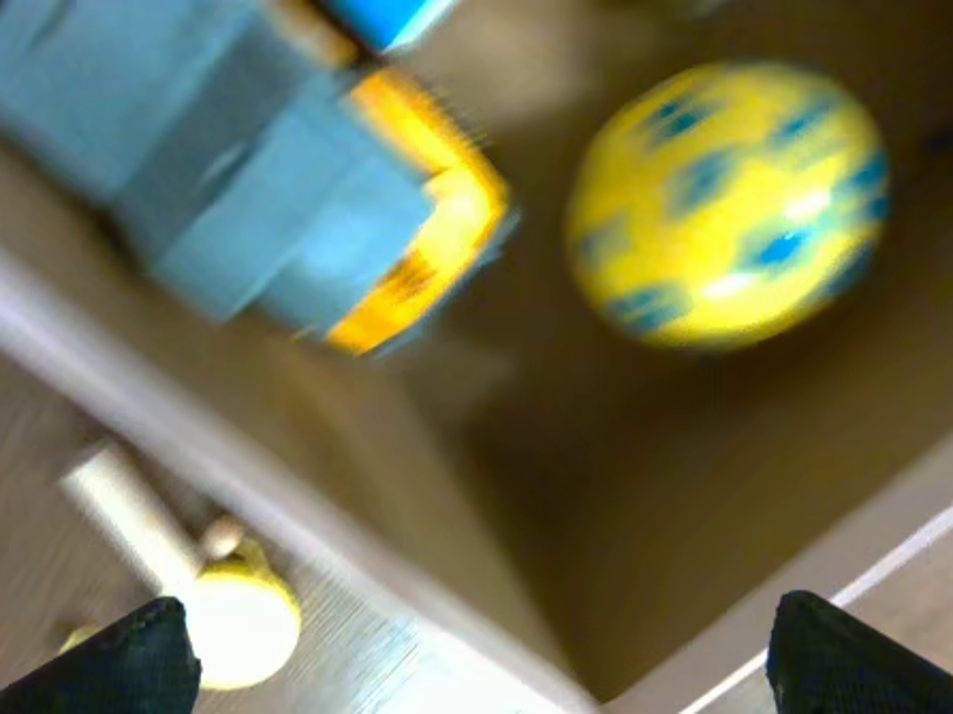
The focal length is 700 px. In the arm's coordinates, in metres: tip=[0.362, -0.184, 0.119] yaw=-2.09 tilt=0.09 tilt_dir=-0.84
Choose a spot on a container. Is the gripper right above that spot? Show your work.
Container: pixel (560, 484)
Going straight down, the gripper lands at: (475, 349)
Error right in the picture ~ 0.029 m
Error up in the picture ~ -0.046 m
Picture right, in the arm's axes = (cos(yaw), sin(yaw)) = (cos(-2.09), sin(-2.09)) = (-0.496, -0.868)
Picture up, in the arm's axes = (-sin(yaw), cos(yaw)) = (0.868, -0.496)
Move = error right * picture right + error up * picture up = 0.029 * (-0.496, -0.868) + (-0.046) * (0.868, -0.496) = (-0.054, -0.002) m
Goal = tip + move = (0.362, -0.184) + (-0.054, -0.002) = (0.308, -0.186) m
Length of the move = sqrt((-0.054)**2 + (-0.002)**2) = 0.054 m
Lined up (within 0.02 m)? 0.054 >= 0.02, so no
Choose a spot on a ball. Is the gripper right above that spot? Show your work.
Ball: pixel (727, 206)
Going straight down, the gripper lands at: (475, 349)
Error right in the picture ~ 0.051 m
Error up in the picture ~ 0.050 m
Picture right, in the arm's axes = (cos(yaw), sin(yaw)) = (cos(-2.09), sin(-2.09)) = (-0.496, -0.868)
Picture up, in the arm's axes = (-sin(yaw), cos(yaw)) = (0.868, -0.496)
Move = error right * picture right + error up * picture up = 0.051 * (-0.496, -0.868) + 0.050 * (0.868, -0.496) = (0.018, -0.069) m
Goal = tip + move = (0.362, -0.184) + (0.018, -0.069) = (0.380, -0.253) m
Length of the move = sqrt(0.018**2 + (-0.069)**2) = 0.071 m
Lined up (within 0.02 m)? 0.071 >= 0.02, so no
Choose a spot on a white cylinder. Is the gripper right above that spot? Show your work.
White cylinder: pixel (105, 484)
Going straight down, the gripper lands at: (475, 349)
Error right in the picture ~ -0.112 m
Error up in the picture ~ -0.038 m
Picture right, in the arm's axes = (cos(yaw), sin(yaw)) = (cos(-2.09), sin(-2.09)) = (-0.496, -0.868)
Picture up, in the arm's axes = (-sin(yaw), cos(yaw)) = (0.868, -0.496)
Move = error right * picture right + error up * picture up = -0.112 * (-0.496, -0.868) + (-0.038) * (0.868, -0.496) = (0.023, 0.116) m
Goal = tip + move = (0.362, -0.184) + (0.023, 0.116) = (0.385, -0.068) m
Length of the move = sqrt(0.023**2 + 0.116**2) = 0.118 m
Lined up (within 0.02 m)? 0.118 >= 0.02, so no
